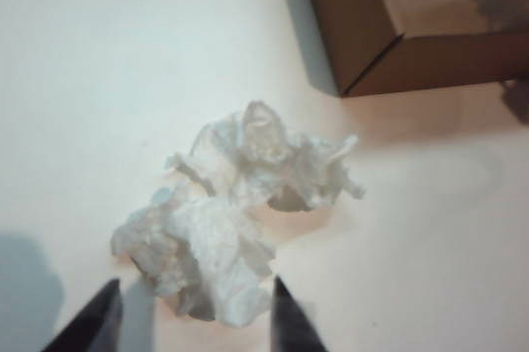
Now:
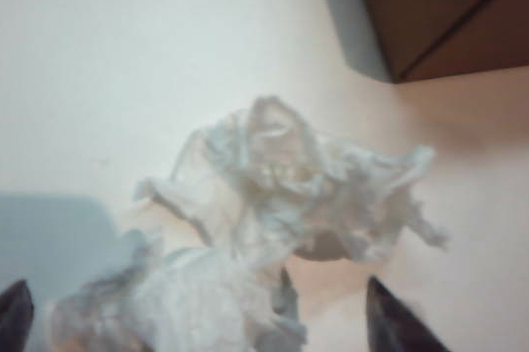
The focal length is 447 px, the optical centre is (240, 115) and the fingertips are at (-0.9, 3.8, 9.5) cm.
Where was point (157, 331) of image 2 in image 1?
[189, 233]
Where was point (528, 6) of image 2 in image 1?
[418, 51]
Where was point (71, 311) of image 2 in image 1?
[128, 232]
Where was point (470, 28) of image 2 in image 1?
[382, 63]
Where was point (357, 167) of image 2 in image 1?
[310, 147]
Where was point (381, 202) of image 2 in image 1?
[324, 169]
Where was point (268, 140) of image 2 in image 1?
[256, 128]
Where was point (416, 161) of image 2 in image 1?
[346, 143]
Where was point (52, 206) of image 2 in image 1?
[111, 171]
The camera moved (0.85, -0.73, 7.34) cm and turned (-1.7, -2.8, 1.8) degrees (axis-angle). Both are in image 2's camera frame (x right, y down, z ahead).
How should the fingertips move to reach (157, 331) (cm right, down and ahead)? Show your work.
In image 1: (189, 233)
Lens distortion: small
Corrected for the turn = (189, 233) rotated by (1.7, 2.8, -1.8) degrees = (215, 220)
Shift in y = 220 − 331 = -111 px
Pixels from centre = 220 − 115 = 105 px
Depth = (focal length × move down − pixels from centre × move ahead) / shift = (447 × (-0.73) − 105 × 7.34) / (-111) = (-326.31 − 770.7) / (-111) = -1097.01 / (-111) = 9.9 cm
Right of the camera = (x − centre x) × depth / focal length = (157 − 240) × 9.9 / 447 = -1.8 cm
Down from the camera = (y − centre y) × depth / focal length = (331 − 115) × 9.9 / 447 = 4.8 cm
From the fingertips = (right, down, depth) − fingertips = (-1.8, 4.8, 9.9) − (-0.9, 3.8, 9.5) = (-0.9, 1.0, 0.4) cm
If I closed now, would that point be between the fingertips? maybe
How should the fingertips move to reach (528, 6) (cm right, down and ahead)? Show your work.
In image 1: (418, 51)
Lens distortion: small
Corrected for the turn = (418, 51) rotated by (1.7, 2.8, -1.8) degrees = (442, 30)
Shift in x = 442 − 528 = -86 px
Pixels from centre = 442 − 240 = 202 px
Depth = (focal length × move right − pixels from centre × move ahead) / shift = (447 × 0.85 − 202 × 7.34) / (-86) = (379.95 − 1482.68) / (-86) = -1102.73 / (-86) = 12.8 cm
Right of the camera = (x − centre x) × depth / focal length = (528 − 240) × 12.8 / 447 = 8.2 cm
Down from the camera = (y − centre y) × depth / focal length = (6 − 115) × 12.8 / 447 = -3.1 cm
From the fingertips = (right, down, depth) − fingertips = (8.2, -3.1, 12.8) − (-0.9, 3.8, 9.5) = (9.1, -6.9, 3.3) cm
If I closed now, would that point be between the fingertips? no
